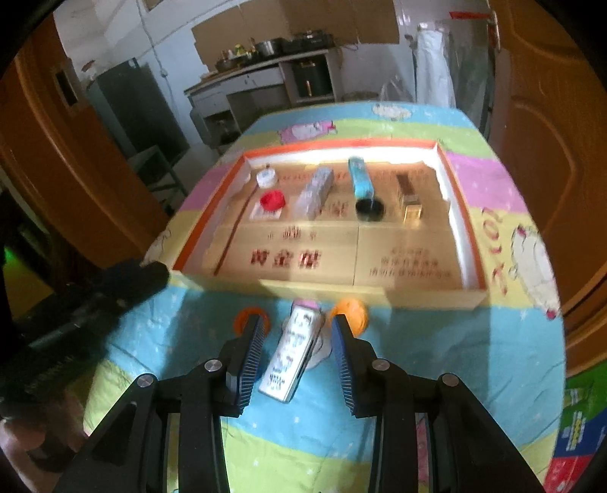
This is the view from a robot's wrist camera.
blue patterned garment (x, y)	Not in this picture.
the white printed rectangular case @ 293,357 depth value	17 cm.
